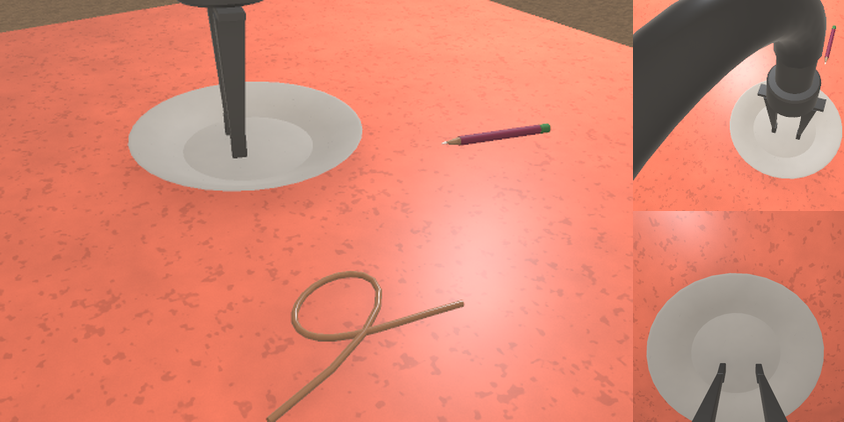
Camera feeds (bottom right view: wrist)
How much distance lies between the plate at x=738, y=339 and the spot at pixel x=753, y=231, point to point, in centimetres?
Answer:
~12.6 cm
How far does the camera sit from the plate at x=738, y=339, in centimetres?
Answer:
About 16.3 cm from the camera.
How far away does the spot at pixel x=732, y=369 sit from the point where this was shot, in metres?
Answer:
Around 0.173 m.
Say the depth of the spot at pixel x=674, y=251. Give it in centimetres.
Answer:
About 14.1 cm.
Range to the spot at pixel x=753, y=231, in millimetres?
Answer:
It's 137 mm away.
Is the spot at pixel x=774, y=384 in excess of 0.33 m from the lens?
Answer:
No
